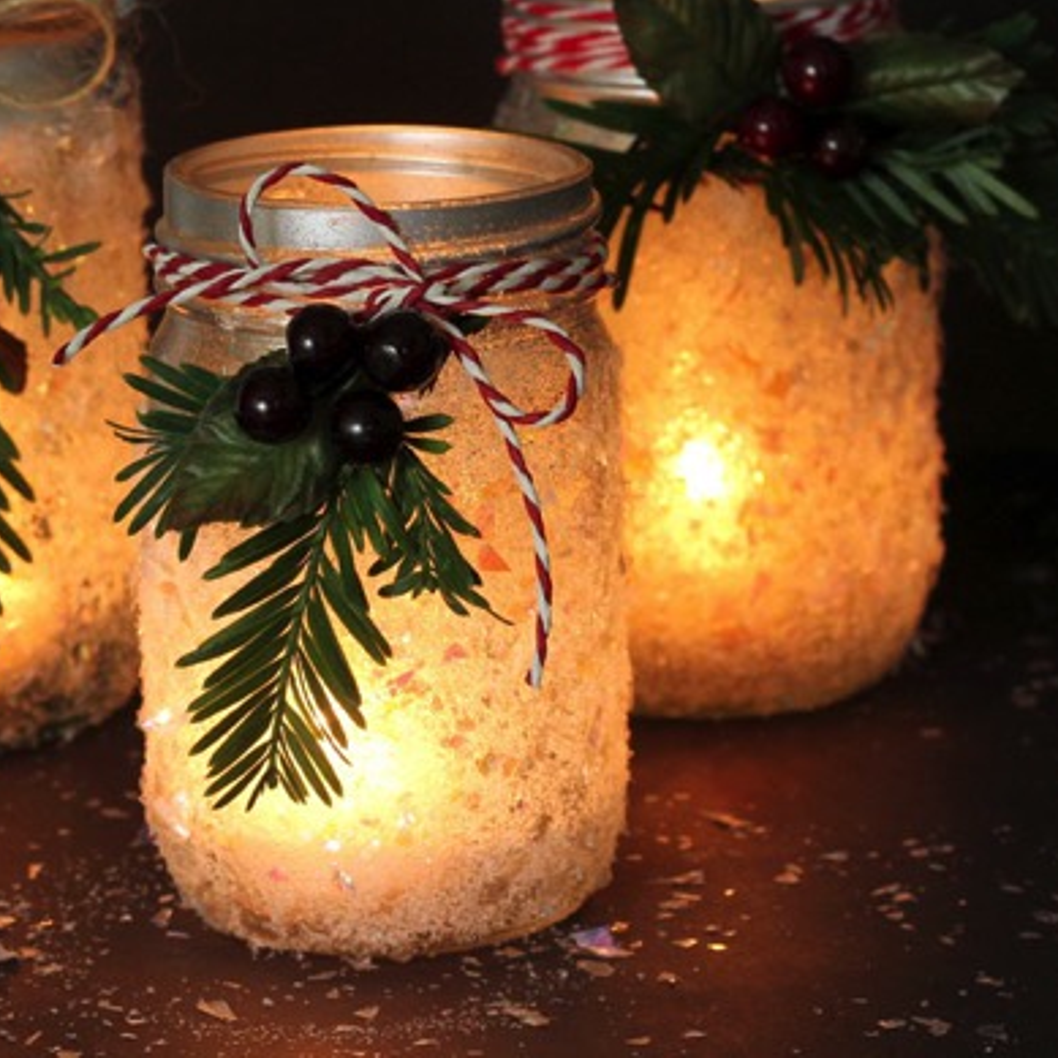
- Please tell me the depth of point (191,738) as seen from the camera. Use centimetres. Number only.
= 73.2
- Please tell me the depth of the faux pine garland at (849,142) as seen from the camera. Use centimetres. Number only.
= 77.2
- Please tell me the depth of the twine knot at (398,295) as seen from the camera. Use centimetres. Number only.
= 69.5
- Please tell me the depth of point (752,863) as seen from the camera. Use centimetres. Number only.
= 76.1
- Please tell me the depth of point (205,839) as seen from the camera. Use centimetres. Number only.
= 73.2
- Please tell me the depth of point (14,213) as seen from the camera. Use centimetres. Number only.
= 77.9
